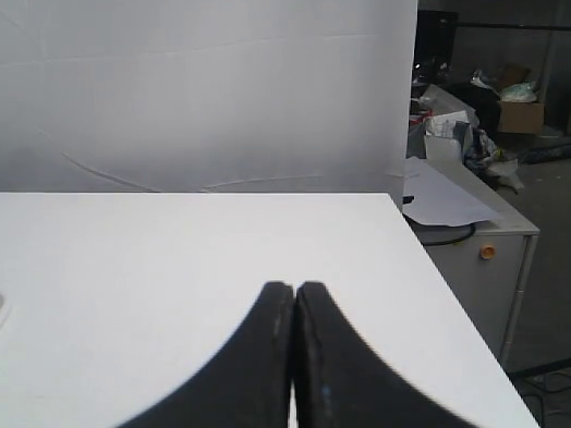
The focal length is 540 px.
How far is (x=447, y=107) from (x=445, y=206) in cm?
206.8

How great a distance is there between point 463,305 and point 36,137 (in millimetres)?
782

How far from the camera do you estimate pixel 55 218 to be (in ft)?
2.086

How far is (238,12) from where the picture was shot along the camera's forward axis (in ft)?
2.376

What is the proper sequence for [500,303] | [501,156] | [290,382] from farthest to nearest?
[501,156] → [500,303] → [290,382]

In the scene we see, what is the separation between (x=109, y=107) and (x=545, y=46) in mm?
3598

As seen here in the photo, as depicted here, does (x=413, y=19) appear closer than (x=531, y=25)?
Yes

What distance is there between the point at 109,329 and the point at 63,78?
1.411ft

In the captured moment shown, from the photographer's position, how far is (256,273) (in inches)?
21.40

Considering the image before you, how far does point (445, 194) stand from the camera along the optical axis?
1.052m

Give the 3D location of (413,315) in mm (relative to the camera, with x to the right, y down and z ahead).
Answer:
(116, 92, 490)

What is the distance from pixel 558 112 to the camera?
12.291 ft

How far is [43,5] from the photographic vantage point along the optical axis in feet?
2.293

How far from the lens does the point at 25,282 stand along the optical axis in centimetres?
51.1

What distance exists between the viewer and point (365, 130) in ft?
2.641

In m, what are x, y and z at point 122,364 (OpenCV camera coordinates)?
(-0.125, 0.115, 0.418)

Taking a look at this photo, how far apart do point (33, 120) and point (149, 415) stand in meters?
0.784

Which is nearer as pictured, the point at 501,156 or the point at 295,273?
the point at 295,273

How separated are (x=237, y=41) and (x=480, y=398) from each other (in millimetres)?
546

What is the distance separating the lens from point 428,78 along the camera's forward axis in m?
3.579

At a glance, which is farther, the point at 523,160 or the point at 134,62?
the point at 523,160

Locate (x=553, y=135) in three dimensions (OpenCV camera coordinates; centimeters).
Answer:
(172.7, -50.8, 347.9)

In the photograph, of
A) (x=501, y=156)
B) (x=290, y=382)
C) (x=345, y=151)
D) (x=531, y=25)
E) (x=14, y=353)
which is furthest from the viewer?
(x=531, y=25)
